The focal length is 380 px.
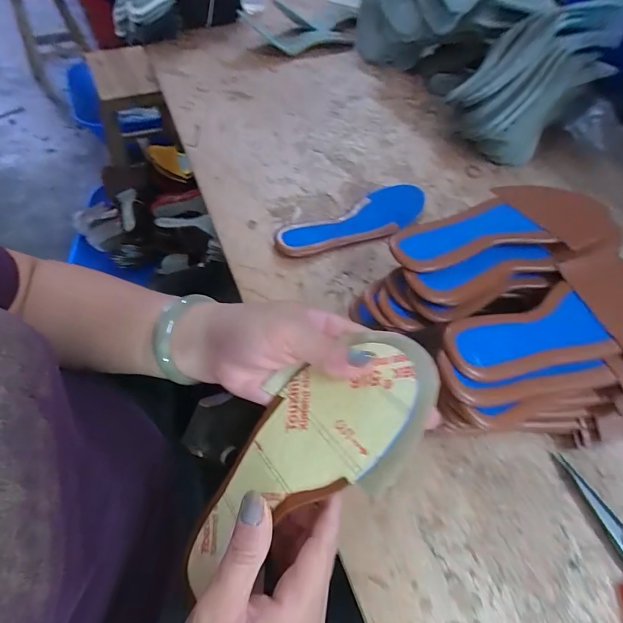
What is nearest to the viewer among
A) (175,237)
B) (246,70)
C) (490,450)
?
(490,450)

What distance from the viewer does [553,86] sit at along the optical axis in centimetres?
52.9

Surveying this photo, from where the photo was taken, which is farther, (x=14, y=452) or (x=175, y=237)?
(x=175, y=237)

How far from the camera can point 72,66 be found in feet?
6.51

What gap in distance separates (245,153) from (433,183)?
28.4 centimetres

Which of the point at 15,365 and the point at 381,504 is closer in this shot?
the point at 15,365

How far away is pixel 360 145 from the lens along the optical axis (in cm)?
59.3

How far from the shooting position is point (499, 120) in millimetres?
544

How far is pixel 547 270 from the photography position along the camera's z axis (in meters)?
0.35

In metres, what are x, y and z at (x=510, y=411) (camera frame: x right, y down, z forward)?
(0.145, 0.072, 0.274)

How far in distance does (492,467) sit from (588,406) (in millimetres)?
95

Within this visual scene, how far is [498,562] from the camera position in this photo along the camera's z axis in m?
0.29

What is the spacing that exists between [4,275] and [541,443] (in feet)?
1.56

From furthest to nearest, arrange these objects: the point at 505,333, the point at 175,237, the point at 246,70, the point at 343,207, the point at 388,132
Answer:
1. the point at 175,237
2. the point at 246,70
3. the point at 388,132
4. the point at 343,207
5. the point at 505,333

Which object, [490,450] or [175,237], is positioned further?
[175,237]

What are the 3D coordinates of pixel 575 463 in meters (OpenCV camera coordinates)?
(0.235, 0.135, 0.335)

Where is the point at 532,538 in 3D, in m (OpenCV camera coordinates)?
(0.177, 0.181, 0.301)

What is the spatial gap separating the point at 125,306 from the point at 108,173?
51.07 inches

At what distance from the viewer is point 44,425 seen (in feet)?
0.66

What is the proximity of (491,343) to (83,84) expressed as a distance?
247.5cm

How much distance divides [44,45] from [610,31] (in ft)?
8.71

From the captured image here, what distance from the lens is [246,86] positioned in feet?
2.24

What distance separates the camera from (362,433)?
21.9 centimetres
